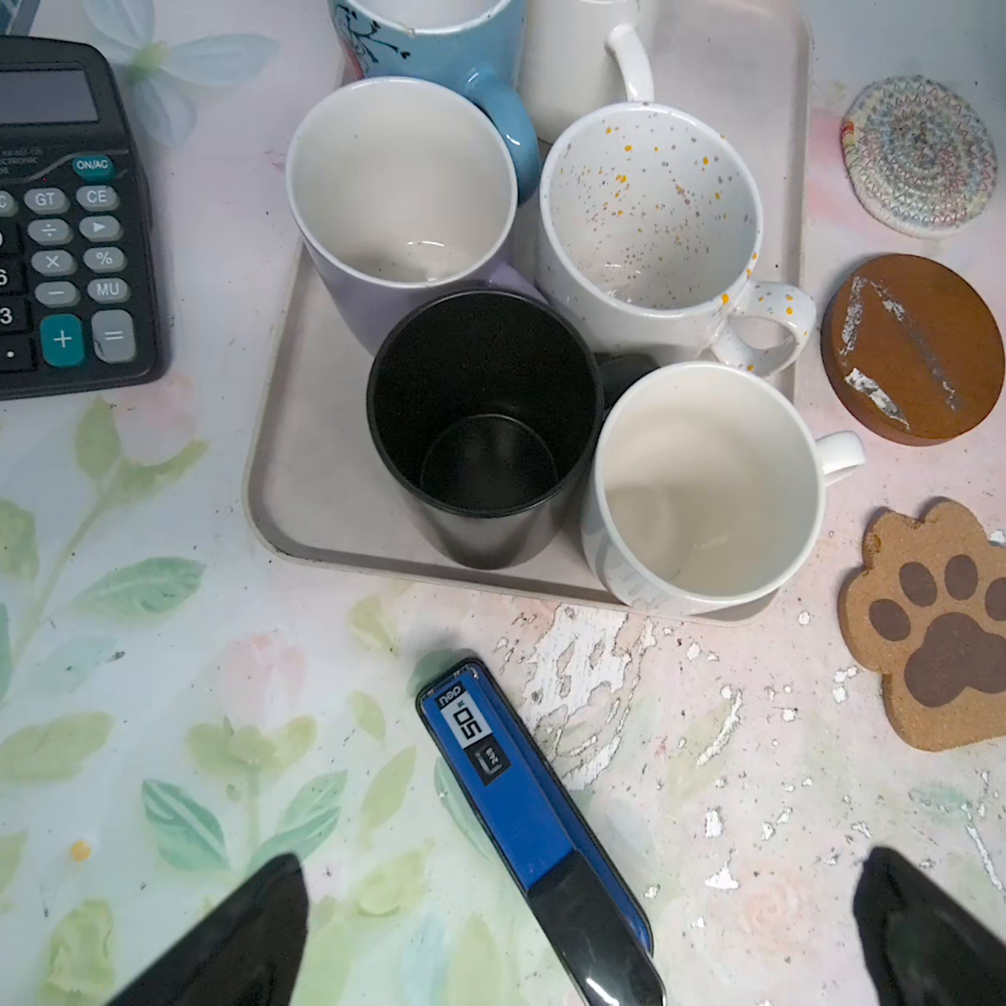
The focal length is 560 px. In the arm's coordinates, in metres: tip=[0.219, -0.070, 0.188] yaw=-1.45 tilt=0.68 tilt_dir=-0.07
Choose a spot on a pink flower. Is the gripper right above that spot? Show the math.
Pink flower: pixel (261, 665)
Where the gripper would land: (521, 752)
Offset right in the picture ≈ -0.118 m
Offset up in the picture ≈ 0.034 m
Picture right, in the arm's axes = (cos(yaw), sin(yaw)) = (cos(-1.45), sin(-1.45)) = (0.121, -0.993)
Picture up, in the arm's axes = (-sin(yaw), cos(yaw)) = (0.993, 0.121)
Move = offset right · picture right + offset up · picture up = -0.118 · (0.121, -0.993) + 0.034 · (0.993, 0.121) = (0.019, 0.121) m
Target = tip + move = (0.219, -0.070) + (0.019, 0.121) = (0.238, 0.051) m
Length of the move = √(0.019² + 0.121²) = 0.122 m
Lined up (within 0.02 m)? 0.122 ≥ 0.02, so no
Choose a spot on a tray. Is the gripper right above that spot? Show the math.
Tray: pixel (731, 50)
Where the gripper would land: (521, 752)
Offset right in the picture ≈ 0.130 m
Offset up in the picture ≈ 0.394 m
Picture right, in the arm's axes = (cos(yaw), sin(yaw)) = (cos(-1.45), sin(-1.45)) = (0.121, -0.993)
Picture up, in the arm's axes = (-sin(yaw), cos(yaw)) = (0.993, 0.121)
Move = offset right · picture right + offset up · picture up = 0.130 · (0.121, -0.993) + 0.394 · (0.993, 0.121) = (0.407, -0.081) m
Target = tip + move = (0.219, -0.070) + (0.407, -0.081) = (0.626, -0.151) m
Length of the move = √(0.407² + (-0.081)²) = 0.415 m
Lined up (within 0.02 m)? 0.415 ≥ 0.02, so no
